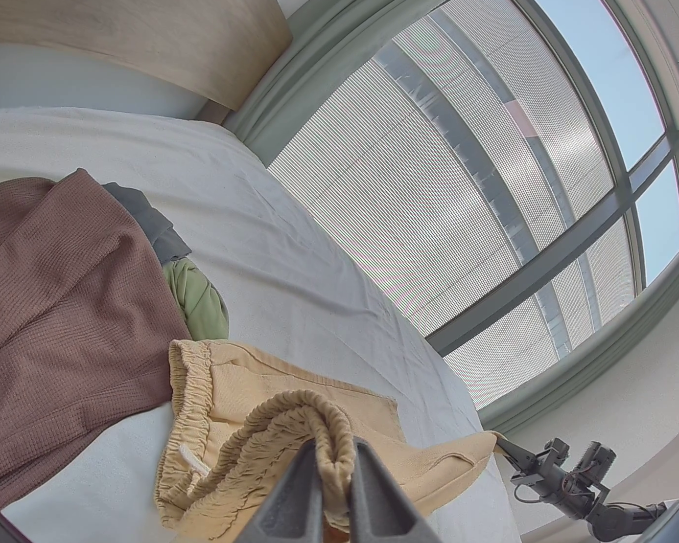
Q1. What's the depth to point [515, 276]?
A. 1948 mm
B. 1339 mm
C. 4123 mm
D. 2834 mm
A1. B. 1339 mm

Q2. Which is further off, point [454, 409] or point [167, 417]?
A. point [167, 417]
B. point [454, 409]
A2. B. point [454, 409]

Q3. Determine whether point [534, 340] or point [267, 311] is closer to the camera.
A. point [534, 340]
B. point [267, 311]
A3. B. point [267, 311]

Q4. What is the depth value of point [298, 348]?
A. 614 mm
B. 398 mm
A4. B. 398 mm

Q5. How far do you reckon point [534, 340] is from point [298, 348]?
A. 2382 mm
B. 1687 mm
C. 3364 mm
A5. B. 1687 mm

